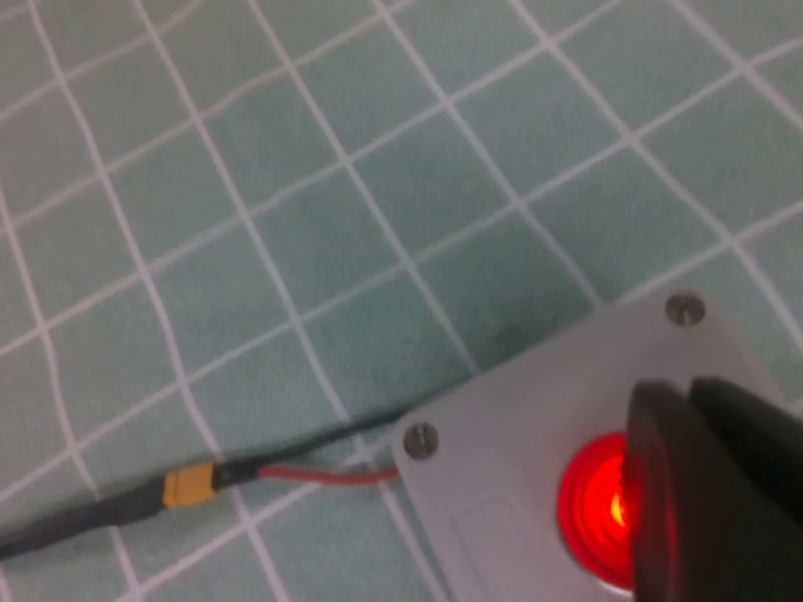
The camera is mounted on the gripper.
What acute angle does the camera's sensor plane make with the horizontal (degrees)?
25 degrees
